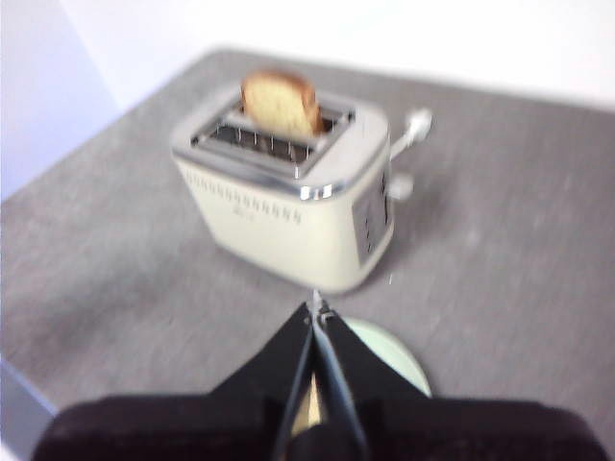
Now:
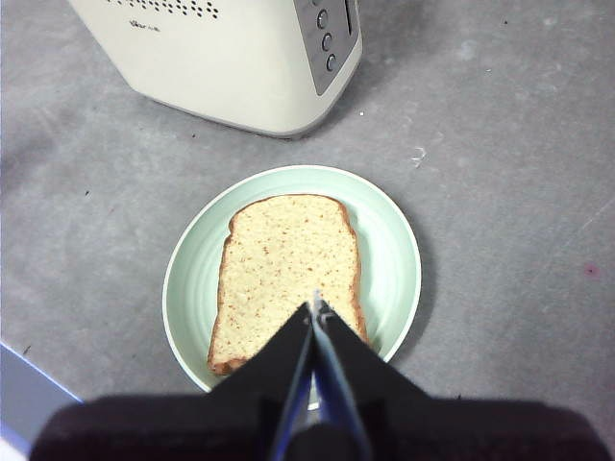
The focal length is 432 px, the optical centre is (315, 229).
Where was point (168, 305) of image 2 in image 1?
hidden
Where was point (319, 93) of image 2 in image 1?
[361, 267]
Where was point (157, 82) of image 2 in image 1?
[238, 243]
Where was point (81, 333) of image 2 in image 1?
hidden
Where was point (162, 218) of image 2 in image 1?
[230, 350]
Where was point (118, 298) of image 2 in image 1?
hidden
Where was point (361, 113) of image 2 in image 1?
[390, 280]
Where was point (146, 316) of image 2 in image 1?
hidden
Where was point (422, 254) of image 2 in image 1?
hidden
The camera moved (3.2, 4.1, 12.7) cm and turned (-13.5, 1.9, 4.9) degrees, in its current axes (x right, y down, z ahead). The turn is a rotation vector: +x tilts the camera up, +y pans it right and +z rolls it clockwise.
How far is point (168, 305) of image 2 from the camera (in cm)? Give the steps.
In image 1: hidden, so can't triangulate
Depth ≈ 33.5 cm
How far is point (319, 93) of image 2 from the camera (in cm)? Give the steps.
In image 1: (361, 267)
Lens distortion: small
Without the rotation = (361, 267) rotated by (13.5, -1.9, -4.9) degrees = (346, 161)
Shift in y = 161 - 93 = 68 px
Pixels from centre = 161 - 229 = -68 px
Depth = (focal length * move down - pixels from centre * move ahead) / shift = (432 * 4.1 - (-68) * 12.7) / 68 = (1771.2 - (-863.6)) / 68 = 2634.8 / 68 = 38.7 cm
